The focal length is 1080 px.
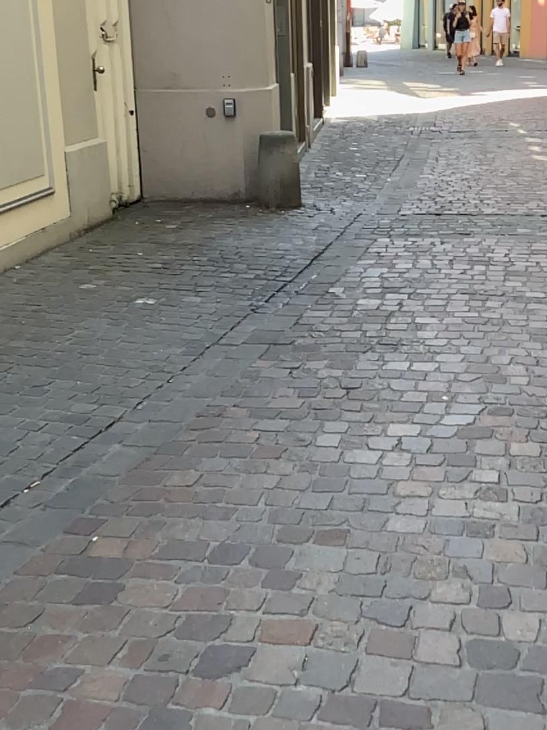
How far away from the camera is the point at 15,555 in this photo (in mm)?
2881

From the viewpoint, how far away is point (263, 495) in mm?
3150

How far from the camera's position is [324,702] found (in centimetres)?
219

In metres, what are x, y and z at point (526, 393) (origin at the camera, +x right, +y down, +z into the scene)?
(0.92, 0.11, 3.87)

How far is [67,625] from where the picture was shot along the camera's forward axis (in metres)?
2.52

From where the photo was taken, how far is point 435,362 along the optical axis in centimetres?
426

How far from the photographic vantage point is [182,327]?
485cm

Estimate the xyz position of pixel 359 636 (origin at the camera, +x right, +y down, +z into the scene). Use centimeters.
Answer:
(19, 60, 241)

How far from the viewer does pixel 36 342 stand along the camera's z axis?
4.64 m

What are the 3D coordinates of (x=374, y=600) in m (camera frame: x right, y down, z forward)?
(0.24, 0.55, 2.55)

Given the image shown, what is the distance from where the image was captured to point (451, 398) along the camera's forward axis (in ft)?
12.6

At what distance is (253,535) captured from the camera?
9.53 feet
